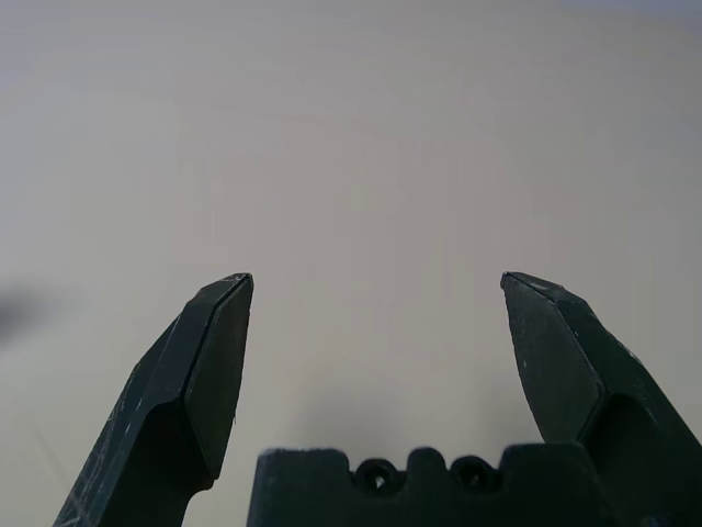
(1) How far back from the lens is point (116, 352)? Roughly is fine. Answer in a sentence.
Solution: Looking through the camera, point (116, 352) is about 20 cm away.
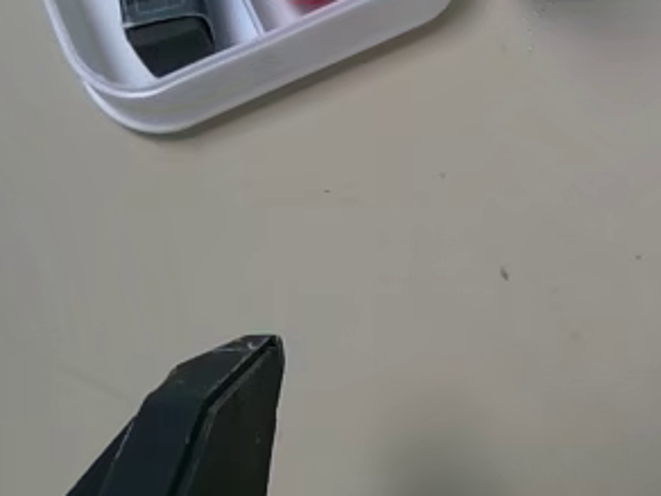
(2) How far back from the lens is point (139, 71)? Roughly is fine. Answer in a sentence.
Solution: Looking through the camera, point (139, 71) is about 20 cm away.
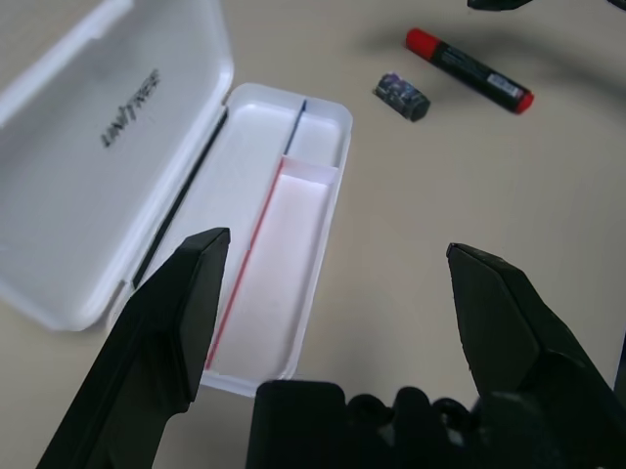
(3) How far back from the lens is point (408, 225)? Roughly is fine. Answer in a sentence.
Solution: Looking through the camera, point (408, 225) is about 23 cm away.
